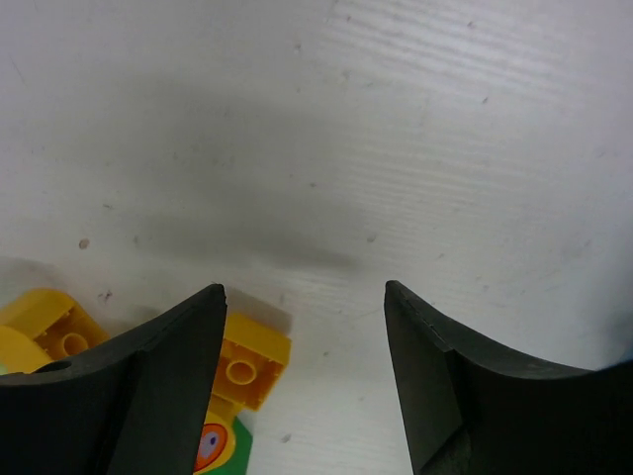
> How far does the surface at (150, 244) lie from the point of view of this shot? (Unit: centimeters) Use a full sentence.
The distance between the camera and the surface at (150, 244) comes out to 17.5 centimeters.
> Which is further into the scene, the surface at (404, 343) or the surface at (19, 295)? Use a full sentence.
Between the surface at (404, 343) and the surface at (19, 295), the one lying at greater depth is the surface at (19, 295).
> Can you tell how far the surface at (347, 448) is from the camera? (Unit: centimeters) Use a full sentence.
The surface at (347, 448) appears at a camera distance of 21.6 centimeters.
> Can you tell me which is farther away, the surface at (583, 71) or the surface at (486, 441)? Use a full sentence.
For the surface at (583, 71) versus the surface at (486, 441), the deeper object is the surface at (583, 71).
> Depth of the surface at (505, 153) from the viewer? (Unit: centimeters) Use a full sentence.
Measured from the camera, the surface at (505, 153) is 16.0 centimeters away.
